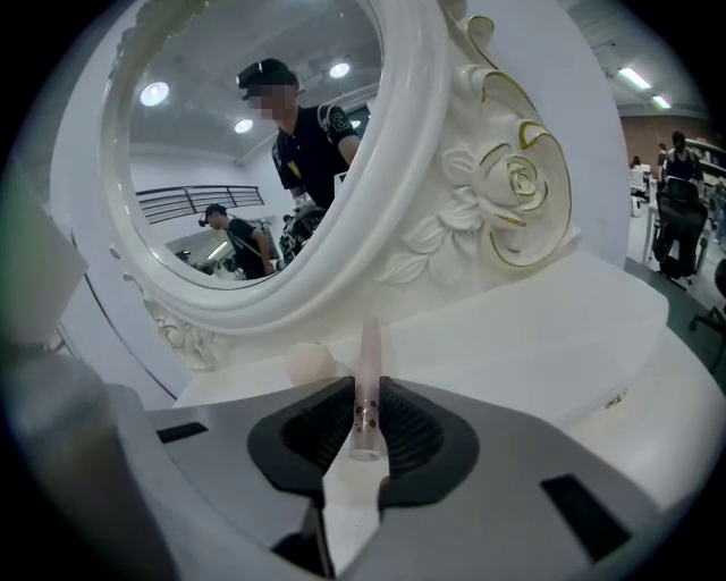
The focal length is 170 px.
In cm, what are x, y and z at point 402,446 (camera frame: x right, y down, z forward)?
(1.8, 8.2, 7.2)

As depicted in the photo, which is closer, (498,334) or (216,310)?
(498,334)

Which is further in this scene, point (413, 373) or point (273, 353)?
point (273, 353)

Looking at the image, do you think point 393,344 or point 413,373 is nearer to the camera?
point 413,373

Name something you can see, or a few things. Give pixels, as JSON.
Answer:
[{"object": "mirror", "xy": [339, 262]}, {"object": "pink tube", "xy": [366, 386]}]

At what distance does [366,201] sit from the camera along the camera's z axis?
11.7cm

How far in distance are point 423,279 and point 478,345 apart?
0.076m

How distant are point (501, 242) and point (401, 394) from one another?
15.7cm

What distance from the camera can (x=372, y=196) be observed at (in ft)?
0.379

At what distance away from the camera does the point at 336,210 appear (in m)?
0.121

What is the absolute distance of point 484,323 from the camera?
0.134 metres

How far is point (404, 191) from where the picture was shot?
11.4 cm

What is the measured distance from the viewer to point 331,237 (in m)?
0.129

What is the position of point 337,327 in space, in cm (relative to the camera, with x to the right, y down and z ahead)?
(-3.6, 4.0, 19.4)

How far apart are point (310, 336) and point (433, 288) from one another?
153mm

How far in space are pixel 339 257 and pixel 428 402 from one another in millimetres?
117

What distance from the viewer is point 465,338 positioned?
13.2 centimetres

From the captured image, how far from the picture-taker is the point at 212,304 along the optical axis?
0.547 ft
